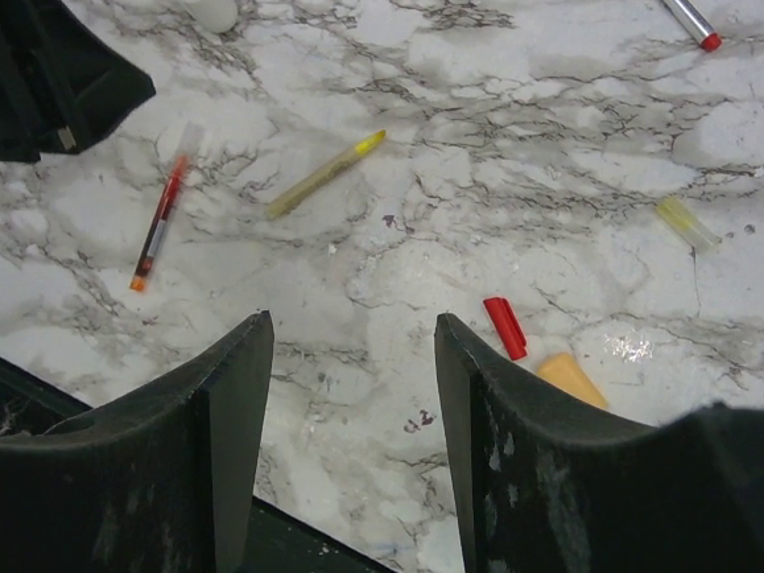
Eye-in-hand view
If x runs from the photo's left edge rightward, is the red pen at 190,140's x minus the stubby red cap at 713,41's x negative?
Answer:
yes
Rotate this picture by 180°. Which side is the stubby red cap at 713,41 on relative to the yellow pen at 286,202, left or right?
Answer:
left
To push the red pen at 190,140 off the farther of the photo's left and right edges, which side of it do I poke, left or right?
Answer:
left
